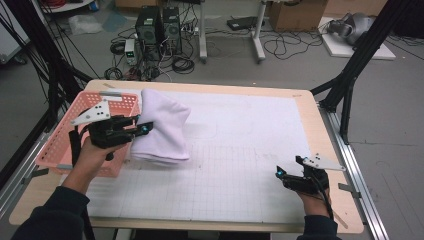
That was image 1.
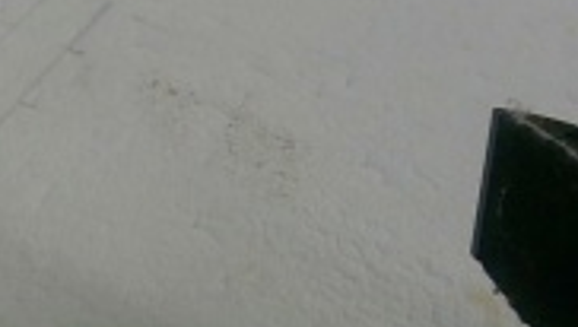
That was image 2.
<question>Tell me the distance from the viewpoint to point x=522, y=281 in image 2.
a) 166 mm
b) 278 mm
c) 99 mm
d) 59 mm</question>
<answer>c</answer>
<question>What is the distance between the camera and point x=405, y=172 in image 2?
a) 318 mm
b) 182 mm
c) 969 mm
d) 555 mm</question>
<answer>b</answer>
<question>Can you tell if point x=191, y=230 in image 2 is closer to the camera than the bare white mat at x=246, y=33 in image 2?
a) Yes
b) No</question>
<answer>a</answer>
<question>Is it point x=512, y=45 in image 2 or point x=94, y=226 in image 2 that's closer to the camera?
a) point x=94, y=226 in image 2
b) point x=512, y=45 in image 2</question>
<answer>a</answer>
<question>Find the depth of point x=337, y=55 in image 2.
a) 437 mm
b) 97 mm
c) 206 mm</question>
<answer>c</answer>
